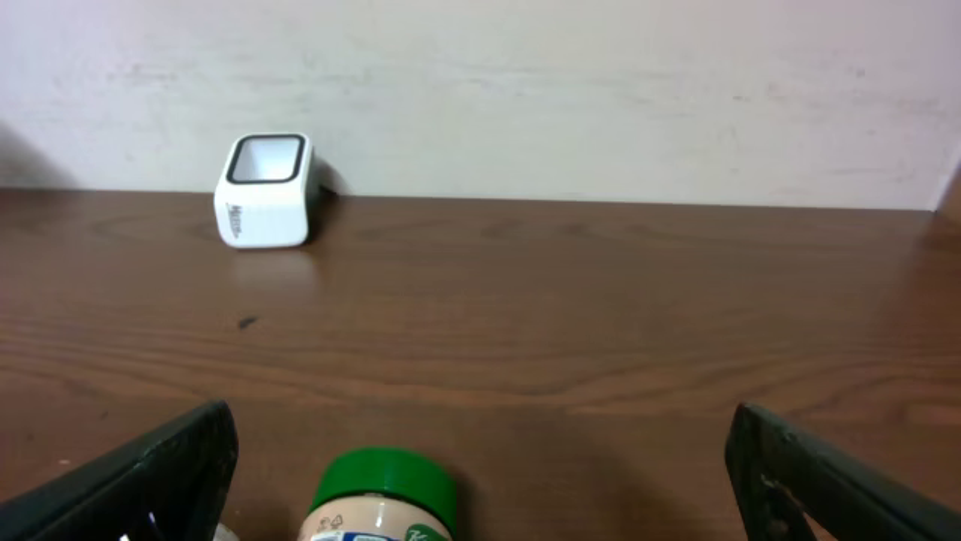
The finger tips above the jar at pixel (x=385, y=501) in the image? Yes
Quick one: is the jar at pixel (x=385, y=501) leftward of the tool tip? Yes
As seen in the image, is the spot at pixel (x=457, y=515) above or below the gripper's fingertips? Below
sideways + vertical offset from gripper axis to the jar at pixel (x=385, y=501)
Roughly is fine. Left 0.04m and down 0.09m
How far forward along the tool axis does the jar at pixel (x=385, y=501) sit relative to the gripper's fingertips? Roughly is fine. 0.06m
